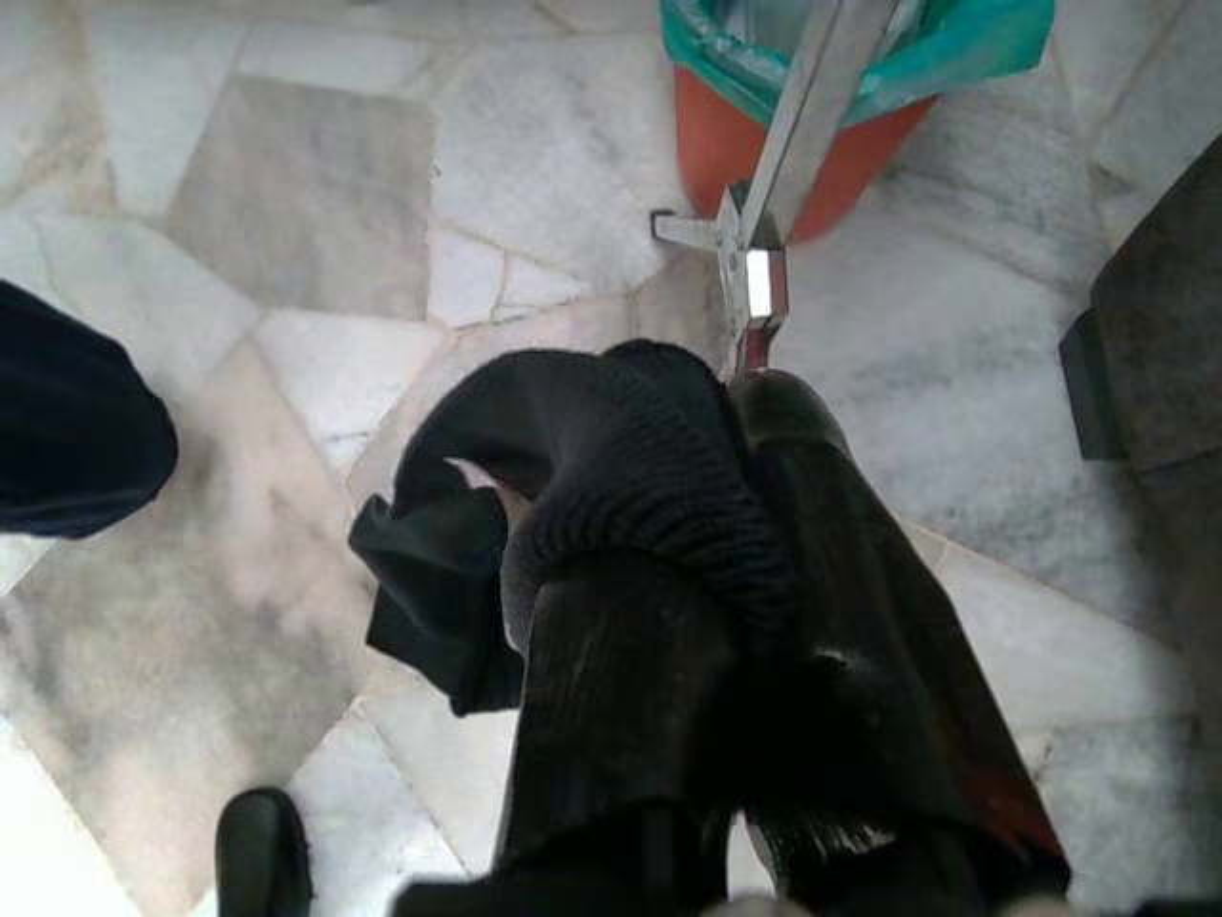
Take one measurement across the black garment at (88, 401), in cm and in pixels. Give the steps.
True span: about 15.8 cm
Endpoints: (88, 329), (88, 533)
Apparent span = 533 - 329 = 204 px
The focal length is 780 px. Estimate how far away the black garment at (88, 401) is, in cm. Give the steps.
Depth = focal length * true span / apparent span = 780 * 15.8 / 204 = 60.4 cm
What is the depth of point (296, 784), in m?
0.65
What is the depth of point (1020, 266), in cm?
77.8
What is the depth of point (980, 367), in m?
0.75
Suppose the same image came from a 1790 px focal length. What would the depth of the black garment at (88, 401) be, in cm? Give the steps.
Depth = focal length * true span / apparent span = 1790 * 15.8 / 204 = 138.6 cm
